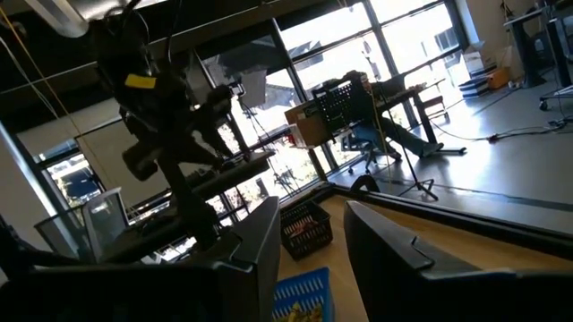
the blue basket @ (x=305, y=289) forward separation from the jaw tips along the gripper's pointing direction:
21 centimeters
Aim at the blue basket @ (x=305, y=289) image vertical direction:
down
